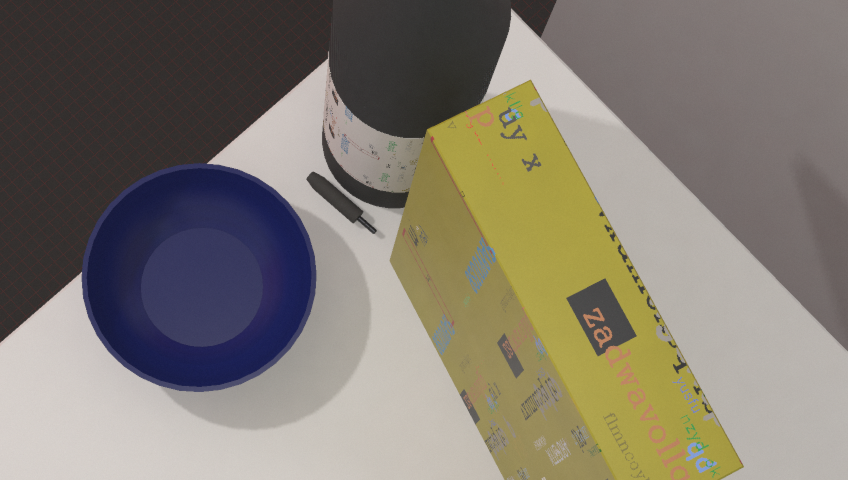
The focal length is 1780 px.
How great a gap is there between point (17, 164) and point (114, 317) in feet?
2.56

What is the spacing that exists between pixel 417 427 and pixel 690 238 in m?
0.21

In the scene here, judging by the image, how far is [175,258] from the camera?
106.7cm

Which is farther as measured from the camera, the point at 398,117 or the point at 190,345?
the point at 190,345

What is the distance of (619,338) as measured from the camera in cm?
78.9

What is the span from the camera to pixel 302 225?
1044 millimetres

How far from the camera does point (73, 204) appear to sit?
177.3cm

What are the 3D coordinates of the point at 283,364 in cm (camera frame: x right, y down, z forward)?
(-8.4, 7.4, 106.2)

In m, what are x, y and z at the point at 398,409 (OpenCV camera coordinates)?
(-0.015, 0.101, 1.061)

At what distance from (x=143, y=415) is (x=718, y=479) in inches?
15.73

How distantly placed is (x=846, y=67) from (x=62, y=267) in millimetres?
824

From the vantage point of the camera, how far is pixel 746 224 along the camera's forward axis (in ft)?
5.48

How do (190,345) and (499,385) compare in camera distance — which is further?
(190,345)

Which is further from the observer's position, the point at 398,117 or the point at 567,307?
the point at 398,117

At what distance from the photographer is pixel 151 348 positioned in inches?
41.15

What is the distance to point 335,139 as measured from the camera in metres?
1.02

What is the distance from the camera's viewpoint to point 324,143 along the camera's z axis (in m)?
1.07
